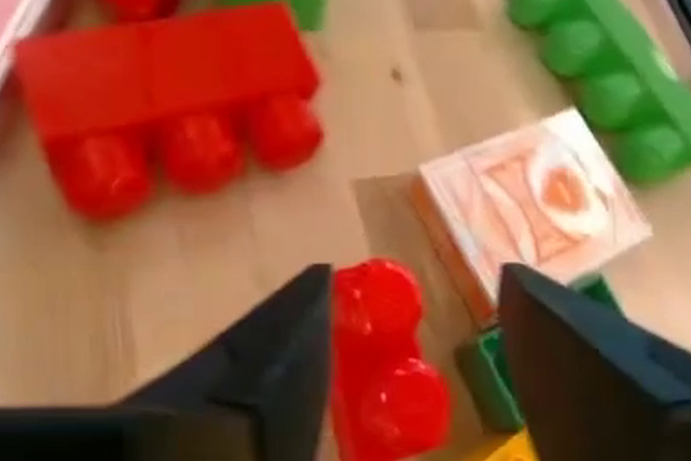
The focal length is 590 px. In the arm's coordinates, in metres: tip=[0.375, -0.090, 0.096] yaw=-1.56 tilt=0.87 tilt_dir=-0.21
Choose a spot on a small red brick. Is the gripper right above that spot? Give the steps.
Small red brick: pixel (378, 360)
Where the gripper would land: (340, 370)
Offset right in the image: about 0.012 m
Offset up in the image: about 0.003 m
Image right, in the arm's axes = (cos(yaw), sin(yaw)) = (cos(-1.56), sin(-1.56)) = (0.011, -1.000)
Image up, in the arm's axes = (-sin(yaw), cos(yaw)) = (1.000, 0.011)
Move = offset right * image right + offset up * image up = 0.012 * (0.011, -1.000) + 0.003 * (1.000, 0.011) = (0.003, -0.012) m
New position = tip + move = (0.375, -0.090) + (0.003, -0.012) = (0.378, -0.102) m
Distance to move = sqrt(0.003^2 + (-0.012)^2) = 0.012 m
Lined up (within 0.02 m)? 0.012 < 0.02, so yes
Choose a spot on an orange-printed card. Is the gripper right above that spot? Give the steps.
Orange-printed card: pixel (556, 205)
Where the gripper would land: (340, 370)
Offset right in the image: about 0.094 m
Offset up in the image: about 0.075 m
Image right, in the arm's axes = (cos(yaw), sin(yaw)) = (cos(-1.56), sin(-1.56)) = (0.011, -1.000)
Image up, in the arm's axes = (-sin(yaw), cos(yaw)) = (1.000, 0.011)
Move = offset right * image right + offset up * image up = 0.094 * (0.011, -1.000) + 0.075 * (1.000, 0.011) = (0.076, -0.093) m
New position = tip + move = (0.375, -0.090) + (0.076, -0.093) = (0.451, -0.183) m
Distance to move = sqrt(0.076^2 + (-0.093)^2) = 0.120 m
Lined up (within 0.02 m)? 0.120 >= 0.02, so no
